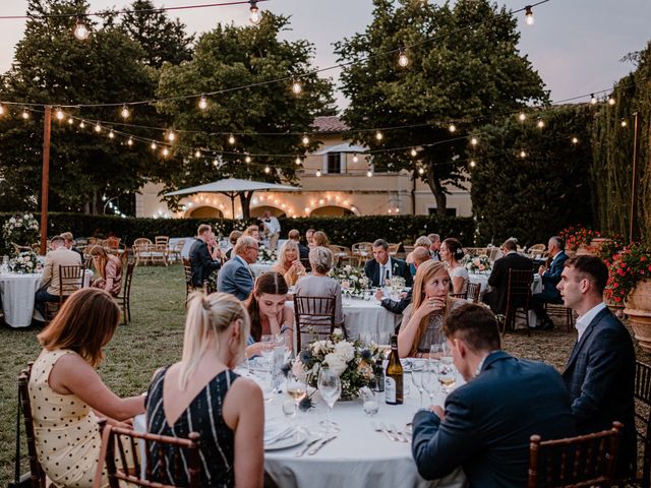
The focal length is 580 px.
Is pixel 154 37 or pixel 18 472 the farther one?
pixel 154 37

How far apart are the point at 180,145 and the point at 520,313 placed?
18949mm

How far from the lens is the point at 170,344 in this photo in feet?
28.6

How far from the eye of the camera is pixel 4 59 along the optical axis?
26.8m

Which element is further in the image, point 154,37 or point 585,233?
point 154,37

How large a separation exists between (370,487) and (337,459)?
18 centimetres

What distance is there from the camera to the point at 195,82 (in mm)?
25188

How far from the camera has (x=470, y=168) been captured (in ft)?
70.1

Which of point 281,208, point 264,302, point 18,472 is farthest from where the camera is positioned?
point 281,208

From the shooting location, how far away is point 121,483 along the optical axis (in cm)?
290

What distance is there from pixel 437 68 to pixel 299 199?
44.0 ft

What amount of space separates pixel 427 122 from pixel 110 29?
15820 millimetres

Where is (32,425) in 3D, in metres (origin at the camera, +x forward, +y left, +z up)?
(2.88, 1.45, -0.90)

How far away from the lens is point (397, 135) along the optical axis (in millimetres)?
25656

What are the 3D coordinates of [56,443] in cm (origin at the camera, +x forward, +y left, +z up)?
(293, 135, -101)

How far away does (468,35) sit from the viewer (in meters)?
24.0

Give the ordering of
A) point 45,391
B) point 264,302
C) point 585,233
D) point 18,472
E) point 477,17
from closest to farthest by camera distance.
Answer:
point 45,391
point 18,472
point 264,302
point 585,233
point 477,17

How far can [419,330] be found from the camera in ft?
14.4

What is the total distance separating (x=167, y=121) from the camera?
2909 cm

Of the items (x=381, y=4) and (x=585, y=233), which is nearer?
(x=585, y=233)

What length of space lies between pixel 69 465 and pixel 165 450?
1054mm

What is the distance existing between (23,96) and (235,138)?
29.9 feet

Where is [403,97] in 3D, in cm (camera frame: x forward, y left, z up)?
(2355, -315, 595)
